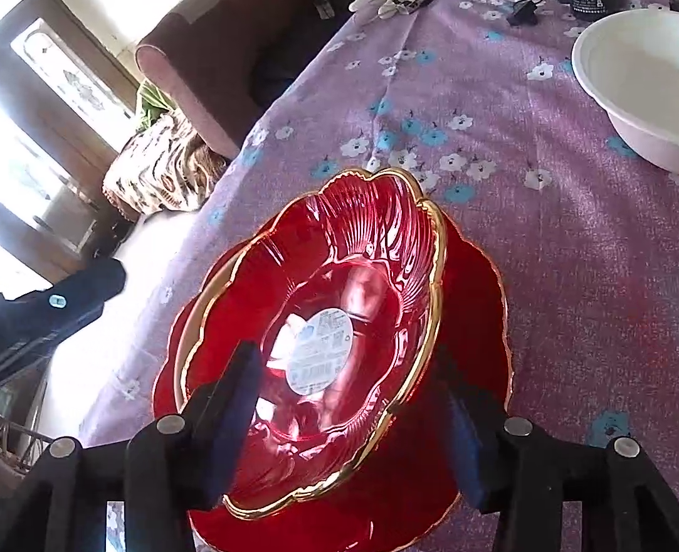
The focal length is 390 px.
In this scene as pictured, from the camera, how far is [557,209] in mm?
196

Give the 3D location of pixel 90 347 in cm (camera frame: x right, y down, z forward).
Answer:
(-151.5, 46.3, 196.8)

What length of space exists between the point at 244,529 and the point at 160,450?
0.372ft

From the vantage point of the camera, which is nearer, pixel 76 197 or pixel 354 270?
pixel 354 270

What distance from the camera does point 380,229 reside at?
0.179m

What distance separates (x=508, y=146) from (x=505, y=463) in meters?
0.226

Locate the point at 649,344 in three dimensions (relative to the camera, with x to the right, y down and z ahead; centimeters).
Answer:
(14.4, 3.5, 13.4)

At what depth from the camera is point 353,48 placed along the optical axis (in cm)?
43.2

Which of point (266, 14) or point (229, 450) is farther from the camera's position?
point (266, 14)

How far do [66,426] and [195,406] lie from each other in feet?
7.884

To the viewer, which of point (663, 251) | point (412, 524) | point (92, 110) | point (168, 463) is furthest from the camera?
point (92, 110)

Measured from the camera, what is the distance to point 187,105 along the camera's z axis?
48.19 inches

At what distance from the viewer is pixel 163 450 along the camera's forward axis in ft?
0.221

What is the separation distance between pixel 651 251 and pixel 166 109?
269.2 cm

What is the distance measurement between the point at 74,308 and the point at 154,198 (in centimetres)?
217.5

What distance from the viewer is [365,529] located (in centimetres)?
12.1

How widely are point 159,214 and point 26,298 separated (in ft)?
8.160

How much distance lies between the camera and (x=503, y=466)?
68 millimetres

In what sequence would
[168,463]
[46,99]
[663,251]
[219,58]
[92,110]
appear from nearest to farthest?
[168,463] → [663,251] → [219,58] → [46,99] → [92,110]

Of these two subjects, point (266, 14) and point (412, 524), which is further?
point (266, 14)

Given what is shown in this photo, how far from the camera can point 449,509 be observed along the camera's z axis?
11.2cm

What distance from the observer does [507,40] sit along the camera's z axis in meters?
0.293

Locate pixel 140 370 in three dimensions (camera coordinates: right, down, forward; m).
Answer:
(-0.175, 0.086, 0.301)
